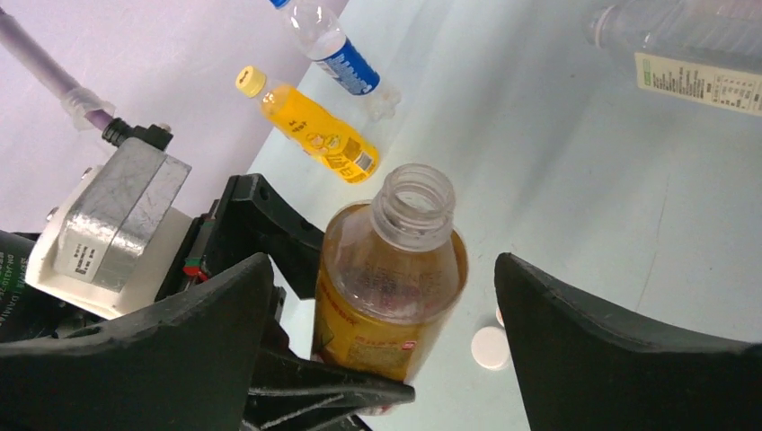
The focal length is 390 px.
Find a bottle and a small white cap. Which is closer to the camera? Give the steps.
Bottle: at (329, 139), depth ≈ 47.8 cm
Small white cap: at (491, 350), depth ≈ 36.4 cm
Depths: 36.4 < 47.8
Closer: small white cap
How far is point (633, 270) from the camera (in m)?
0.333
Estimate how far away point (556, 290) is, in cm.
10.2
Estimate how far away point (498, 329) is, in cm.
36.9
